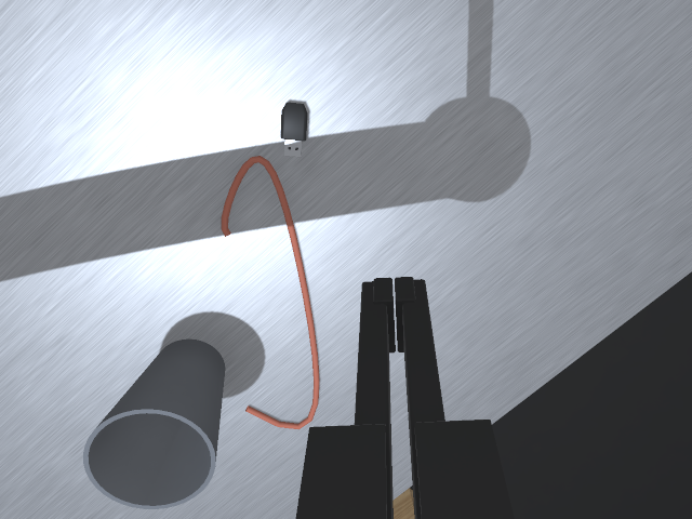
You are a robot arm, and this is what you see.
[INFO] the spot at (x=67, y=27) distance from viewpoint: 34 cm.
[INFO] distance from camera to the cup at pixel (x=160, y=443): 39 cm.
[INFO] the USB stick at pixel (x=293, y=128) camera distance: 36 cm.
